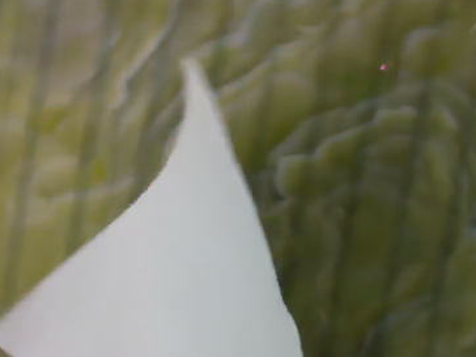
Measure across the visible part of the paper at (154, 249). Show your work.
Actual span ≈ 17.4 cm
Opposite edges: (31, 292), (256, 215)
Span in pixels = √((256 − 31)² + (292 − 215)²) = 238 px
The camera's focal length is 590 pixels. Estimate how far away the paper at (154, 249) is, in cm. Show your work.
Depth = focal length × actual span / span in pixels = 590 × 17.4 / 238 = 43.1 cm
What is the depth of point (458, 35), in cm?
45.8
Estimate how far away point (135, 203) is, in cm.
44.0
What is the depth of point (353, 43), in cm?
44.9
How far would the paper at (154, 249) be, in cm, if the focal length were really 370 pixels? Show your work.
Depth = focal length × actual span / span in pixels = 370 × 17.4 / 238 = 27.1 cm
